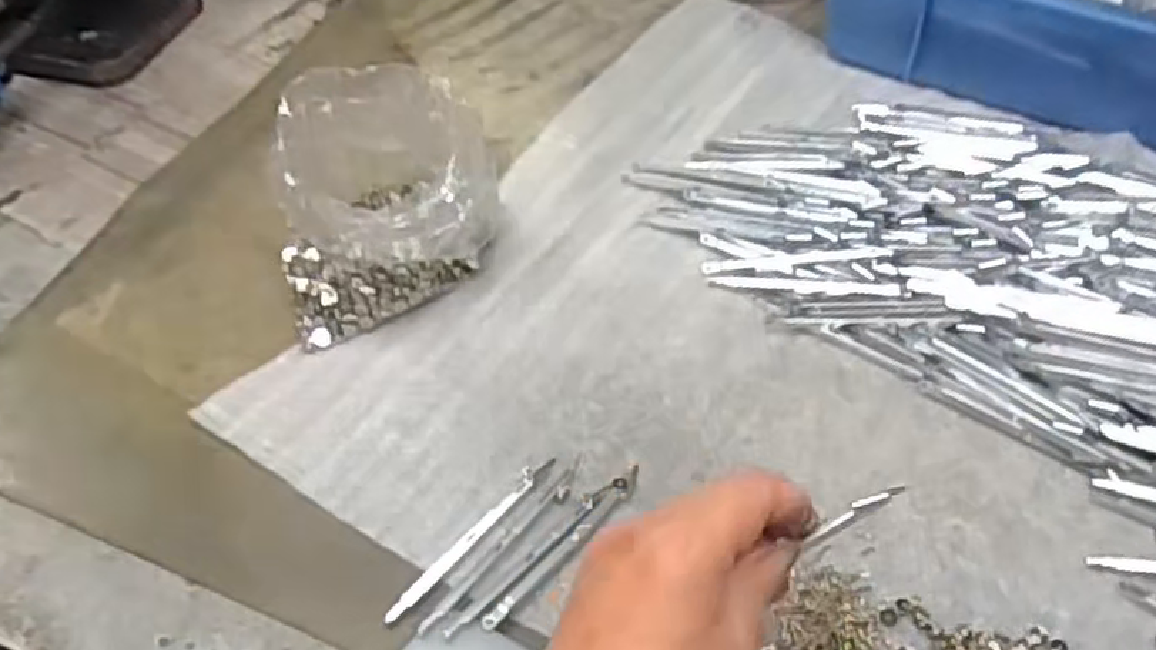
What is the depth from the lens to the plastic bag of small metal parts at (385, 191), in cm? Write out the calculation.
Opposite edges: (327, 67), (327, 349)
True size across the view: about 12.9 cm
Apparent size = 349 - 67 = 282 px
Focal length: about 1010 px
Distance = focal length * true size / apparent size = 1010 * 12.9 / 282 = 46.2 cm
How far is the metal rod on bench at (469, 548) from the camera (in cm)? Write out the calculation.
Opposite edges: (550, 458), (384, 626)
True size across the view: about 9.4 cm
Apparent size = sqrt((550 - 384)^2 + (626 - 458)^2) = 236 px
Distance = focal length * true size / apparent size = 1010 * 9.4 / 236 = 40.2 cm
